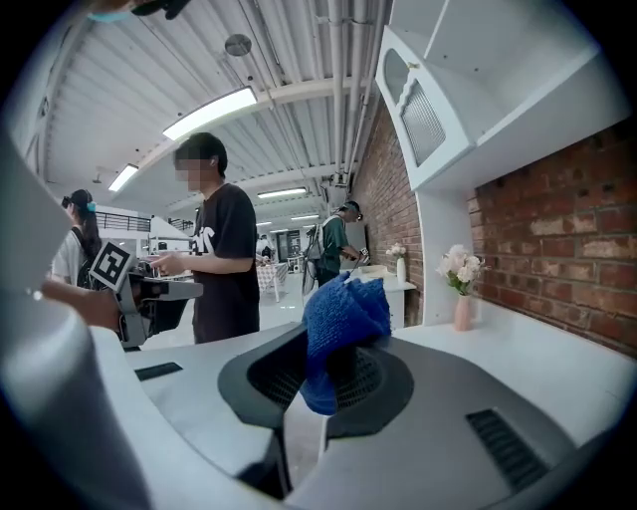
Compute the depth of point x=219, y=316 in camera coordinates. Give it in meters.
about 0.471 meters
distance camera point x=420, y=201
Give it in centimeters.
about 47.1 centimeters
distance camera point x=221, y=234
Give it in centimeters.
about 49.2 centimeters
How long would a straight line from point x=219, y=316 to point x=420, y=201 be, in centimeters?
about 84.4 centimeters
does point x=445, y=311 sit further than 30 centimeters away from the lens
yes
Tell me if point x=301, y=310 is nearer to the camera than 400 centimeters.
yes
